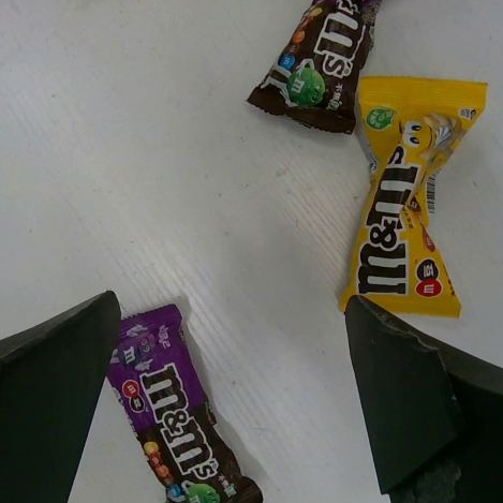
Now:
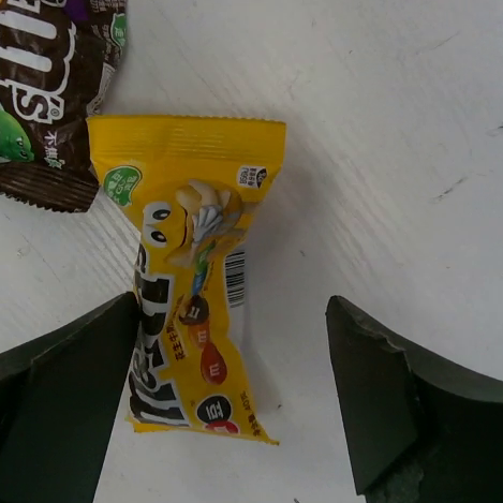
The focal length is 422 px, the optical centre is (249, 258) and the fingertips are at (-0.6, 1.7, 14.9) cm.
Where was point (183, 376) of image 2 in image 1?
[413, 240]
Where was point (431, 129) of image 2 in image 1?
out of view
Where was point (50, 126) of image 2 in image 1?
[340, 79]
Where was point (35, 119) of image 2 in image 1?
[334, 74]
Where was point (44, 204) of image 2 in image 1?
[324, 128]
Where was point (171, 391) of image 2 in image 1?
[403, 251]
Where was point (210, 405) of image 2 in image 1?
[426, 265]
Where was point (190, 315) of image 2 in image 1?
[412, 205]
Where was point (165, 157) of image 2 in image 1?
[412, 100]
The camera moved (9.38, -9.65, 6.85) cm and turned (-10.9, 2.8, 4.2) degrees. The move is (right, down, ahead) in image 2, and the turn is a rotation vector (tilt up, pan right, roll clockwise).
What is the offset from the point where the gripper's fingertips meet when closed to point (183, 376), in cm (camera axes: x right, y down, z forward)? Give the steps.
Match in image 1: (413, 240)
Lens distortion: small
With the camera's turn undone = (413, 240) rotated by (10.9, -2.8, -4.2) degrees = (389, 148)
Shift in y = 148 - 376 = -228 px
Pixels from centre = 148 - 258 = -110 px
Depth = (focal length × move down - pixels from centre × move ahead) / shift = (422 × (-9.65) - (-110) × 6.85) / (-228) = (-4072.3 - (-753.5)) / (-228) = -3318.8 / (-228) = 14.6 cm
Right of the camera = (x - centre x) × depth / focal length = (183 - 249) × 14.6 / 422 = -2.3 cm
Down from the camera = (y - centre y) × depth / focal length = (376 - 258) × 14.6 / 422 = 4.1 cm
Offset = (right, down, depth) - fingertips = (-2.3, 4.1, 14.6) - (-0.6, 1.7, 14.9) = (-1.7, 2.4, -0.3) cm
Would closing now pinch that exact spot? maybe
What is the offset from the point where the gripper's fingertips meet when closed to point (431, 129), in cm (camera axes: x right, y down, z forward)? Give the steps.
Match in image 1: out of view, so can't triangulate
Depth ≈ 15.5 cm
Right of the camera = (x - centre x) × depth / focal length = (431 - 249) × 15.5 / 422 = 6.7 cm
Down from the camera = (y - centre y) × depth / focal length = (129 - 258) × 15.5 / 422 = -4.7 cm
Offset = (right, down, depth) - fingertips = (6.7, -4.7, 15.5) - (-0.6, 1.7, 14.9) = (7.3, -6.4, 0.6) cm
Would closing now pinch that exact spot? no
